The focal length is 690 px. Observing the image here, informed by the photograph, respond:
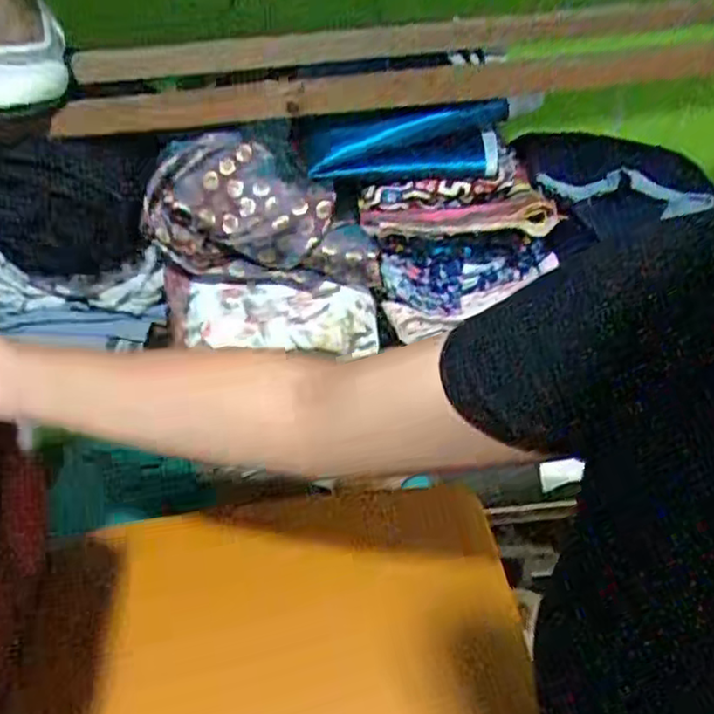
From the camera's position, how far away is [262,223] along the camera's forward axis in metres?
0.66

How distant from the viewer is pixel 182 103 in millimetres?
631

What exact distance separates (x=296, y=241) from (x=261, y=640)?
427 millimetres

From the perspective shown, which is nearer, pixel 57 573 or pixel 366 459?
pixel 366 459

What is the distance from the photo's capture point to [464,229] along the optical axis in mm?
703

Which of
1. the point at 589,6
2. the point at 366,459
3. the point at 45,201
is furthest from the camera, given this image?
the point at 589,6

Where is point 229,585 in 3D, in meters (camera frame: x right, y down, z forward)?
(-0.139, 0.249, 0.749)

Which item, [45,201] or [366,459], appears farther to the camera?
[45,201]

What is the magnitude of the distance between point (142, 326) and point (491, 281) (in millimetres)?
393

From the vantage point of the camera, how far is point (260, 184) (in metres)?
0.66

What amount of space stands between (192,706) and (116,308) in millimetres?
430

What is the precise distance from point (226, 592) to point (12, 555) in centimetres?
22.2

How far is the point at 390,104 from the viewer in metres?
0.68

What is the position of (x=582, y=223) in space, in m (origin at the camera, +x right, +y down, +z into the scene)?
(0.249, -0.147, 0.758)

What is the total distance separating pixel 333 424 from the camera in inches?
15.42

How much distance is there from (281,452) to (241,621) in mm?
418

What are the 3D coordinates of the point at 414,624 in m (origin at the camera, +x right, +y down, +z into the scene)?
(0.062, 0.288, 0.740)

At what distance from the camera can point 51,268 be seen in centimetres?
73.2

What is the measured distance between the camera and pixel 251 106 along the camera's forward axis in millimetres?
648

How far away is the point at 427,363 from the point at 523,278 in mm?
457

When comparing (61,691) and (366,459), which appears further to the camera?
(61,691)

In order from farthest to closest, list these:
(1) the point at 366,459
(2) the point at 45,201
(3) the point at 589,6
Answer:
(3) the point at 589,6, (2) the point at 45,201, (1) the point at 366,459

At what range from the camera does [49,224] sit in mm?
697
